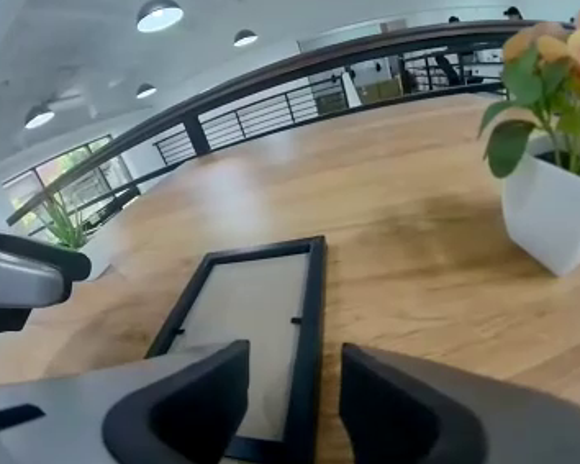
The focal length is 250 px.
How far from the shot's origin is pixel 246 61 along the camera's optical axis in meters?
4.892

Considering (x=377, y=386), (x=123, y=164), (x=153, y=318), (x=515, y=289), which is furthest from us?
(x=123, y=164)

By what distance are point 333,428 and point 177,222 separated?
34.5 centimetres

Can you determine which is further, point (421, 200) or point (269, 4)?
point (269, 4)

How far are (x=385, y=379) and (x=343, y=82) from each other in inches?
237.96

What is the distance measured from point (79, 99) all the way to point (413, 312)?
562.0cm

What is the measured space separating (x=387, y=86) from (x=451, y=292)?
618.7cm

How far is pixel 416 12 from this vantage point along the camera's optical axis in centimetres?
393.0

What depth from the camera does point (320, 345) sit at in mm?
124

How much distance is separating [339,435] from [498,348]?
0.085m

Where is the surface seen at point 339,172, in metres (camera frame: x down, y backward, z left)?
(-0.081, -0.331, -0.069)

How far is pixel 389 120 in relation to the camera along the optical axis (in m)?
0.520

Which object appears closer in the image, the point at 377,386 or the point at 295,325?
the point at 377,386

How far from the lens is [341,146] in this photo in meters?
0.434

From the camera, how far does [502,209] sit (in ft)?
0.553

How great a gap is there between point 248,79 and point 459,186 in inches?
32.11

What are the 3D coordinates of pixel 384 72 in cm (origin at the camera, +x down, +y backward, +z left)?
(-390.9, -522.0, -231.1)

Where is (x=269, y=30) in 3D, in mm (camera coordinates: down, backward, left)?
(-4269, -4355, 453)

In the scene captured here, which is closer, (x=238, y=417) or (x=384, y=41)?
(x=238, y=417)

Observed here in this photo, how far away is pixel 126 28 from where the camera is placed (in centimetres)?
308.8

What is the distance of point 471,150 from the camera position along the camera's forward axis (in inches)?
10.81

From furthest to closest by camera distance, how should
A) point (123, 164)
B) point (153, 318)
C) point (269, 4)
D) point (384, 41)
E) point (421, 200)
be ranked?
point (123, 164) > point (269, 4) > point (384, 41) > point (421, 200) > point (153, 318)

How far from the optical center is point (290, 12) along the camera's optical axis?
4.038 m
